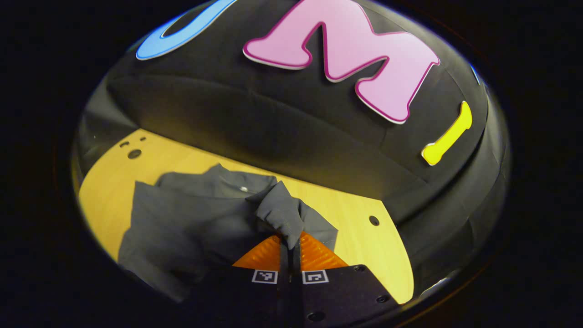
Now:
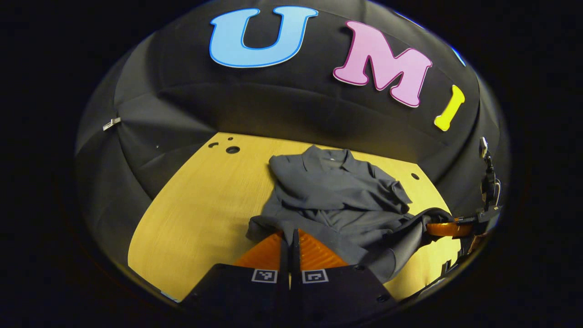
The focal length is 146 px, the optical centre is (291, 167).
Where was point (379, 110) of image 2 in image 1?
[333, 120]
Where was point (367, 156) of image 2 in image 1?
[309, 189]
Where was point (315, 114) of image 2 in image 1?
[219, 118]
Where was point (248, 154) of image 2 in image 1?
[145, 163]
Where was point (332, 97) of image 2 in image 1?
[241, 91]
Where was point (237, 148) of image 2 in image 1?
[140, 153]
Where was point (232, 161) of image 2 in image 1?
[125, 168]
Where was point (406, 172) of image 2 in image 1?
[362, 214]
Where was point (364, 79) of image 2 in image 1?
[303, 58]
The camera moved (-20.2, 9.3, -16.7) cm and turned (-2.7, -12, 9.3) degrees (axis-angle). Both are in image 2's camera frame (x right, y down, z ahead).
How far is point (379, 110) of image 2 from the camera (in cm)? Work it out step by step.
In image 1: (333, 120)
Lens distortion: too large to triangulate
Estimated depth ~ 41.0 cm
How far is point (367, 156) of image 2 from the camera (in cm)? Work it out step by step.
In image 1: (309, 189)
Lens distortion: too large to triangulate
Estimated depth ~ 60.7 cm
